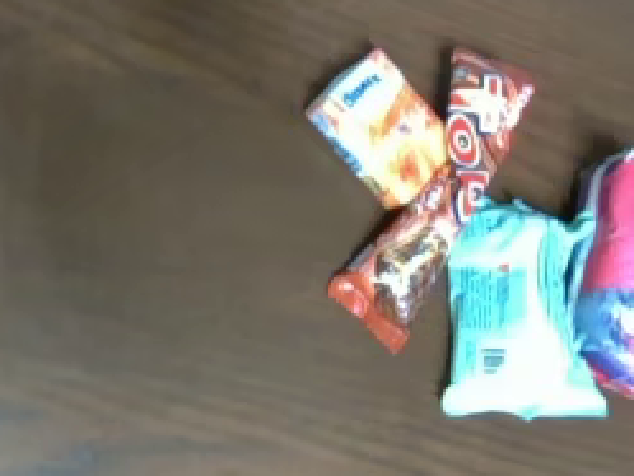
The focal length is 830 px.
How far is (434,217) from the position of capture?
45.6 centimetres

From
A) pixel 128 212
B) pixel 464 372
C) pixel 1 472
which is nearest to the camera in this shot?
pixel 1 472

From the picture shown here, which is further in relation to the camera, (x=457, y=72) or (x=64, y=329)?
(x=457, y=72)

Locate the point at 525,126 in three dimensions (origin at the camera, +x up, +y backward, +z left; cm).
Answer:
(6.8, -51.6, -12.3)

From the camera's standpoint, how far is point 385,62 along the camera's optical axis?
1.493 feet

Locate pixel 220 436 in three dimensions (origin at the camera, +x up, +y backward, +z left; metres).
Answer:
(-0.101, -0.420, 0.050)

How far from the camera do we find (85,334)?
0.403 meters

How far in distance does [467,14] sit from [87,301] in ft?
0.939

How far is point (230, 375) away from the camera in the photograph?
16.79 inches

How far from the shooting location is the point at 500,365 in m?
0.451

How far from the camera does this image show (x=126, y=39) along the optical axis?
0.436 meters

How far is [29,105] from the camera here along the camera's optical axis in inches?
16.21

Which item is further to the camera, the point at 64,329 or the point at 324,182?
the point at 324,182

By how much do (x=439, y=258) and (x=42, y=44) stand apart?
0.241 m

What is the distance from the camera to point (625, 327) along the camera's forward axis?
451 mm

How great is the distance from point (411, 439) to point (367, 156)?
15.4cm

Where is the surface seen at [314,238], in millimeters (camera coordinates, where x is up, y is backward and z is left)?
(0, -456, 3)

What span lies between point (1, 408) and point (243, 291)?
13.5 centimetres

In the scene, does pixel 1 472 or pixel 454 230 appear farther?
pixel 454 230

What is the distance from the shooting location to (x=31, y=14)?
1.378 feet

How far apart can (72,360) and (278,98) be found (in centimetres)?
18.1

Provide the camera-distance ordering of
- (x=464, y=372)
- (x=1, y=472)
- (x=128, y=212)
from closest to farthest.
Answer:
(x=1, y=472) → (x=128, y=212) → (x=464, y=372)

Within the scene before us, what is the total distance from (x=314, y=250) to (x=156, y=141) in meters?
0.104
